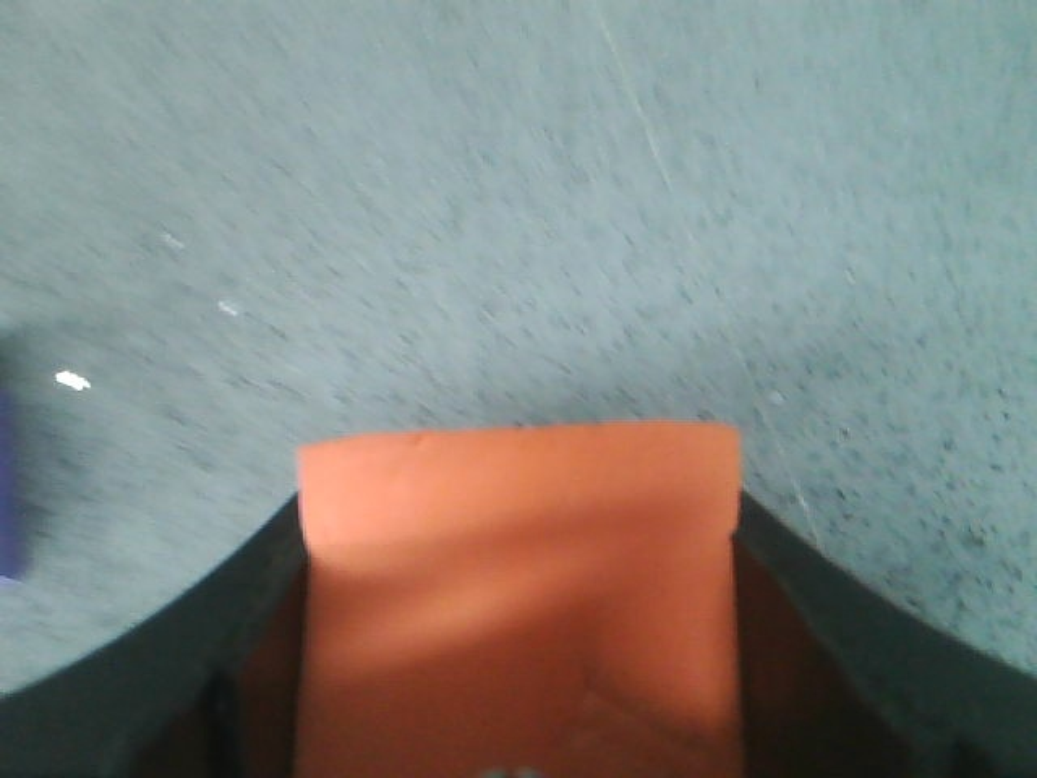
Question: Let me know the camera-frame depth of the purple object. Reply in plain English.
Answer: The purple object appears at a camera distance of 9.0 in.

